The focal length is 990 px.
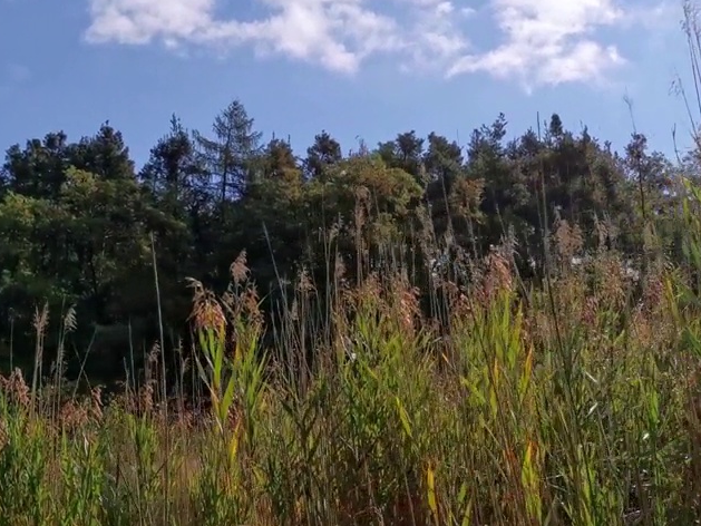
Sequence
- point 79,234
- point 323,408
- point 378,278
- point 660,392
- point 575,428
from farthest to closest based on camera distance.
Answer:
point 79,234, point 378,278, point 323,408, point 660,392, point 575,428

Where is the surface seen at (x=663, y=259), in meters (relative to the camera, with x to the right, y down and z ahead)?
(0.90, -0.01, 2.84)

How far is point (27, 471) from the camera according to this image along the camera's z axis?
4055mm

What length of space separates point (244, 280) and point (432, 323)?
857 mm

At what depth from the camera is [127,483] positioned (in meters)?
3.37

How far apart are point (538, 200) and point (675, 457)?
0.74 m

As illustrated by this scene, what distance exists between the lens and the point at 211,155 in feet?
72.9

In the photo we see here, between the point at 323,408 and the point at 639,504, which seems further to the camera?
the point at 323,408

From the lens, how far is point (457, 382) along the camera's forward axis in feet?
9.98

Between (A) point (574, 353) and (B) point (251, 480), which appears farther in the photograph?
(B) point (251, 480)

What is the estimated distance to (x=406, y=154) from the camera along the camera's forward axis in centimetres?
1768

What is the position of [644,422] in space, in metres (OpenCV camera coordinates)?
(0.75, 0.41, 2.52)

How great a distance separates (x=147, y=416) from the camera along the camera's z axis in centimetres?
400

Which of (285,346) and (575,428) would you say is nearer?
(575,428)

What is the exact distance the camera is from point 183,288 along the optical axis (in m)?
16.5

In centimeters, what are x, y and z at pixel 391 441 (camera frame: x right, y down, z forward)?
(13, 56, 308)

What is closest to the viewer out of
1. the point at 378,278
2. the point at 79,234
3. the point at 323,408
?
the point at 323,408

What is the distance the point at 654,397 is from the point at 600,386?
181mm

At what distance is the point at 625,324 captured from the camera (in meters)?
2.71

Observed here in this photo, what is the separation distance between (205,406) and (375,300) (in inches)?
38.2

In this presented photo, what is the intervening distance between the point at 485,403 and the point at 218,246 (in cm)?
1497

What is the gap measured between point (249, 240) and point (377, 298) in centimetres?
1281

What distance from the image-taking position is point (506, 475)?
2.40 meters
